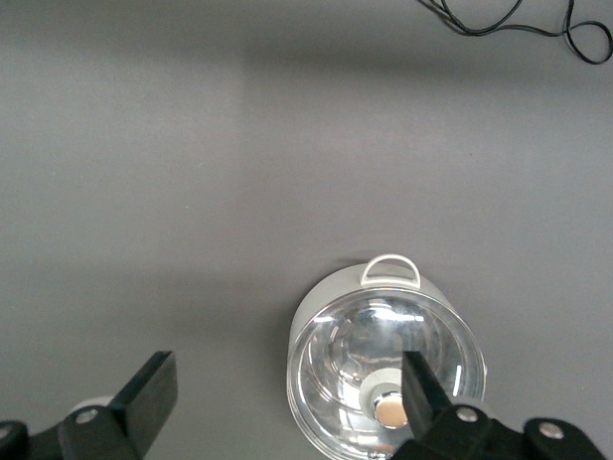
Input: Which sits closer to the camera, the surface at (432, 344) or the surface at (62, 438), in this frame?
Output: The surface at (62, 438)
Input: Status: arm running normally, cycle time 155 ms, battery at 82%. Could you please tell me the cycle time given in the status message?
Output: The cycle time is 155 ms.
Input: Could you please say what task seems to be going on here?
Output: The gripper seems to be reaching for the pot's lid by its knob.
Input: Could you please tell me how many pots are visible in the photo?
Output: One pot
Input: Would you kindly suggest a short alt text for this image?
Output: Gripper over a glass-lidded pot
